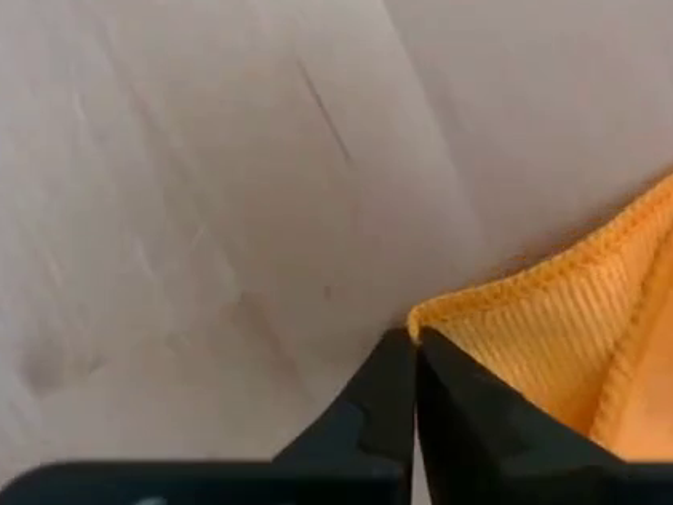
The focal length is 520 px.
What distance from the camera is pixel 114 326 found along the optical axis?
0.337 ft

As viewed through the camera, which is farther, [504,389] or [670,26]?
[670,26]

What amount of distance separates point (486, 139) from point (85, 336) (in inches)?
3.35

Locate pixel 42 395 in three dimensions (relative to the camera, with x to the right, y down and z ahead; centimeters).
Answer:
(-5.7, 2.8, 10.5)

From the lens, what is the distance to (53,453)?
10.8 centimetres

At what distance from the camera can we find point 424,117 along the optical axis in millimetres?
96

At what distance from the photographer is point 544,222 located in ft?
0.33

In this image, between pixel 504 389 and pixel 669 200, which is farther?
pixel 669 200

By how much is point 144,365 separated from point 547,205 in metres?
0.09

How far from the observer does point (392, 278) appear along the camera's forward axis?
0.338 ft

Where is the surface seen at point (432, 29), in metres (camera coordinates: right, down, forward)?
(0.017, -0.040, 0.093)

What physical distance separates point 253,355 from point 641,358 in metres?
0.08

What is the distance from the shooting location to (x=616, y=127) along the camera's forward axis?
9.8 centimetres

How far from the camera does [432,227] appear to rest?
101 millimetres

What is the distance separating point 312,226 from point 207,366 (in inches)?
1.39

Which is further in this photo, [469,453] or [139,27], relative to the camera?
[139,27]

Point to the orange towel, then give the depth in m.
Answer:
[661, 331], 0.101 m

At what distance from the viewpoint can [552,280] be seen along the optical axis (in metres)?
0.10
